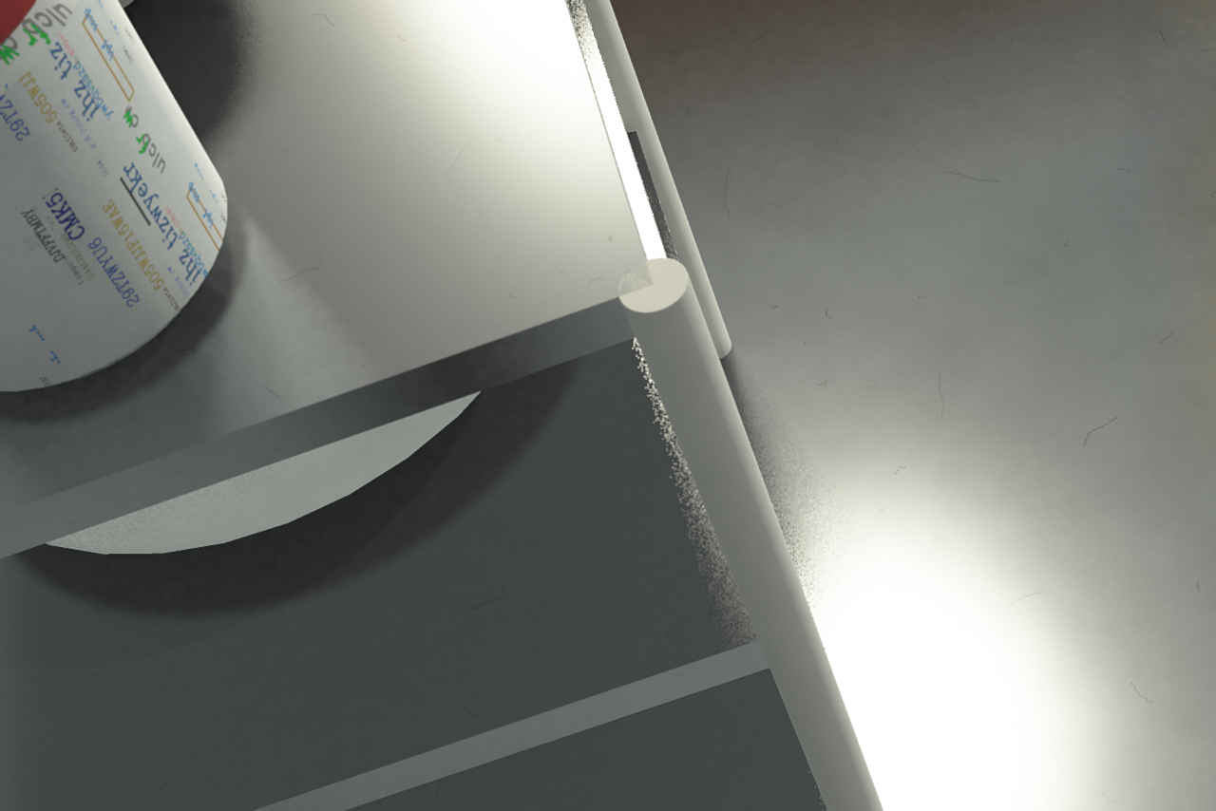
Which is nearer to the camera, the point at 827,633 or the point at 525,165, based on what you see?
the point at 525,165

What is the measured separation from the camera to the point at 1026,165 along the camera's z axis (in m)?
1.032

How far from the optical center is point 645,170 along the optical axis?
881 mm

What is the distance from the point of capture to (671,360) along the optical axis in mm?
467

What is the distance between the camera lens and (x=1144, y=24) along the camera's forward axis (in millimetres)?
1069

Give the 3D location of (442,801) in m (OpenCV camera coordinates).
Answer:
(-0.055, 0.131, 0.720)

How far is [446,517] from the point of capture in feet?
2.019

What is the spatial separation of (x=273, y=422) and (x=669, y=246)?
0.402 m

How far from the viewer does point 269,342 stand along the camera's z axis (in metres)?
0.480

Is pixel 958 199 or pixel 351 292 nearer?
pixel 351 292

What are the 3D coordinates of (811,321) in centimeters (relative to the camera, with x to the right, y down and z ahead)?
(9.4, -3.9, 100.7)

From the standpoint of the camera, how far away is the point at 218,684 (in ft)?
1.969

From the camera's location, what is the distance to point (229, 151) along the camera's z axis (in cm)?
52.5

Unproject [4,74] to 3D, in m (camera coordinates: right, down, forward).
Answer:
(-0.119, -0.065, 0.430)

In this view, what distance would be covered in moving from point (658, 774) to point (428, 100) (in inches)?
10.78

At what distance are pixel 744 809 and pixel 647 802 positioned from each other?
0.032 metres

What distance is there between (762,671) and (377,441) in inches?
6.67

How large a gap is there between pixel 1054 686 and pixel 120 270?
1.631ft

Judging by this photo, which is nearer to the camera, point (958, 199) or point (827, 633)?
point (827, 633)

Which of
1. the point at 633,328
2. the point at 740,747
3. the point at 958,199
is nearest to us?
the point at 633,328

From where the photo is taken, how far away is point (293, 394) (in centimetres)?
46.8

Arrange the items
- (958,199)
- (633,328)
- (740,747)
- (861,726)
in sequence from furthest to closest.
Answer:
(958,199)
(861,726)
(740,747)
(633,328)

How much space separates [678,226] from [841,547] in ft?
0.508
